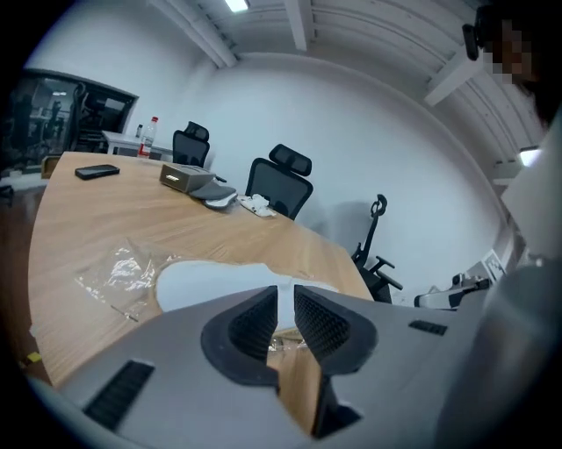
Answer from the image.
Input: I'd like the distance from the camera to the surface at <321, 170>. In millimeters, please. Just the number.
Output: 1371
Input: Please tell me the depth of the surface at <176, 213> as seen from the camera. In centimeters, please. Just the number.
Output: 26.9
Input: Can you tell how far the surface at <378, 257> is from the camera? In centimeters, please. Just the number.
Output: 132.2
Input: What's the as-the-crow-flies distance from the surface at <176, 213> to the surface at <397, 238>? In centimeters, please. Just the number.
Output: 196.3
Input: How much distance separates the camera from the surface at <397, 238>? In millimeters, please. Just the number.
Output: 1317
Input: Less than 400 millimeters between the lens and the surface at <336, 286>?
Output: Yes.
